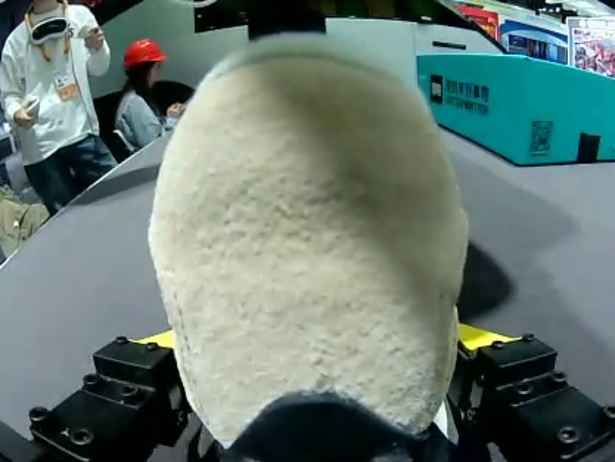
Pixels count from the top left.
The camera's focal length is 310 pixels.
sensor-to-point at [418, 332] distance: 59 millimetres.
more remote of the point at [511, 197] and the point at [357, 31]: The point at [357, 31].
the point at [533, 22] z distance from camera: 3683 millimetres.
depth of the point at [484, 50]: 2202 millimetres.
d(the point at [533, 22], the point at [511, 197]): 6459 millimetres.
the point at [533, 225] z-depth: 207 millimetres.
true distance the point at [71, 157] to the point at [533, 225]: 1395 millimetres.
